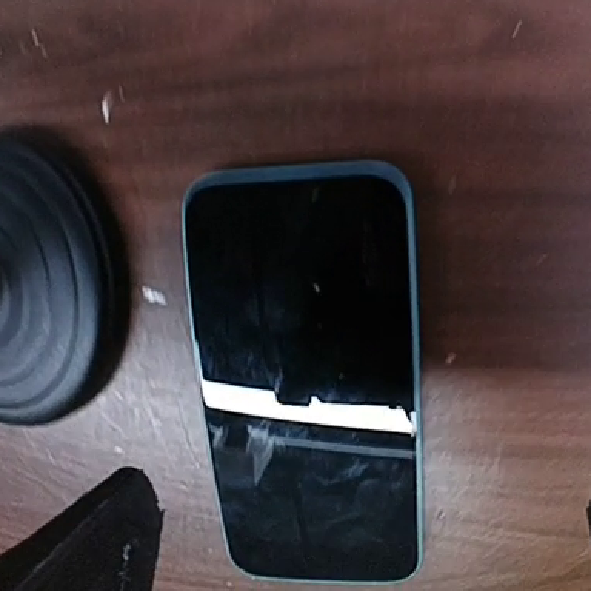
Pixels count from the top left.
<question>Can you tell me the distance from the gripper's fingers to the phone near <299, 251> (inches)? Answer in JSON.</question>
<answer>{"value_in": 3.2}</answer>
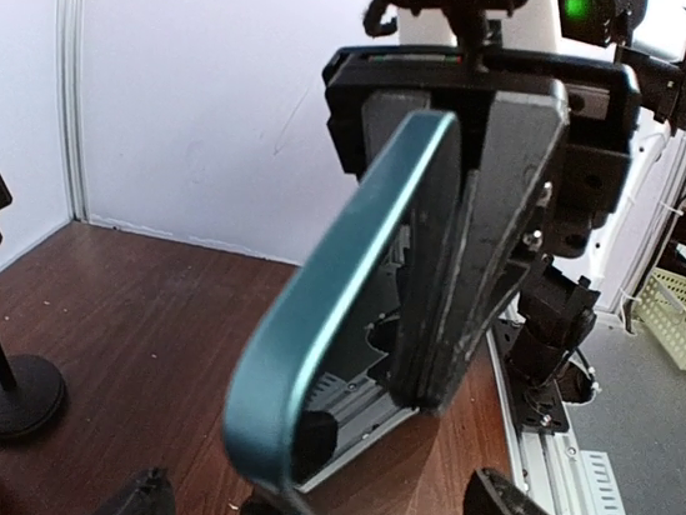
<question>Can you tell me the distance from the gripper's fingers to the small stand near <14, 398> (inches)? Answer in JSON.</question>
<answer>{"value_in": 14.7}</answer>
